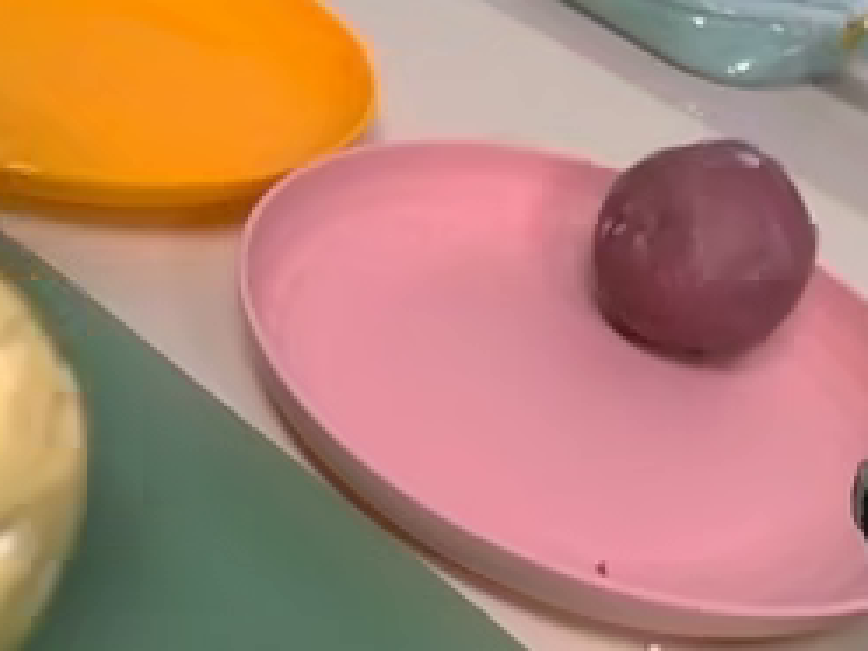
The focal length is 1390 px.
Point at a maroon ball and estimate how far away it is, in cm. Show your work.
Pixel: (701, 246)
Endpoints: (596, 250), (813, 250)
Span in pixels = 813 - 596 = 217 px
Actual span ≈ 5.9 cm
Distance = focal length × actual span / span in pixels = 1390 × 5.9 / 217 = 37.8 cm
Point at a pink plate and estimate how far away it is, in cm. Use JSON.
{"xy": [547, 484], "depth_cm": 32.9}
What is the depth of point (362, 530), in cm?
30.2
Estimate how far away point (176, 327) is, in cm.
35.1
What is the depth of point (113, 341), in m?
0.336
